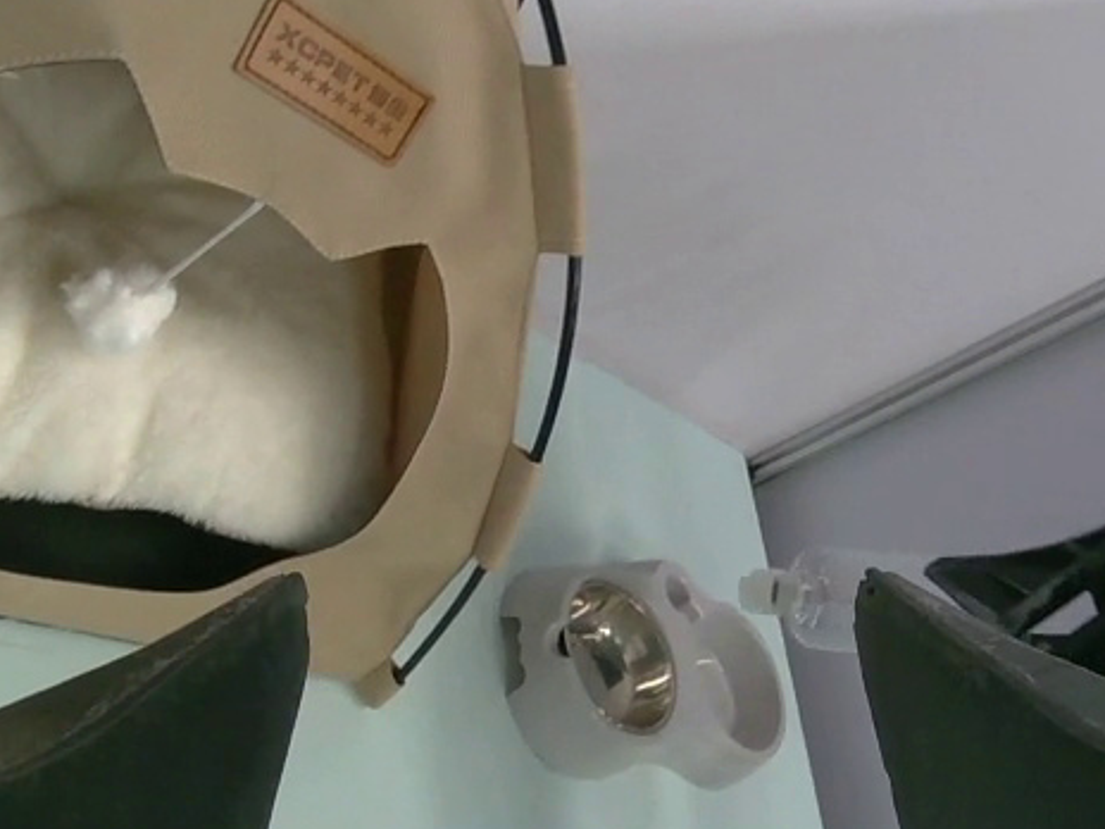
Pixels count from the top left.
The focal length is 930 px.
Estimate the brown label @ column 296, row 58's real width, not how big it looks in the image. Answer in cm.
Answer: The brown label @ column 296, row 58: about 2.8 cm.
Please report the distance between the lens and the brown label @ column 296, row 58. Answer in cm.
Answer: That's 31.3 cm.
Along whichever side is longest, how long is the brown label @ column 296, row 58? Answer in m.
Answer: Roughly 0.063 m at its longest.
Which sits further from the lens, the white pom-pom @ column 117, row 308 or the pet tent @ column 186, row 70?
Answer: It's the white pom-pom.
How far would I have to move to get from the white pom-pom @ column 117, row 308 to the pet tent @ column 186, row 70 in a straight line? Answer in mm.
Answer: The distance is about 122 mm.
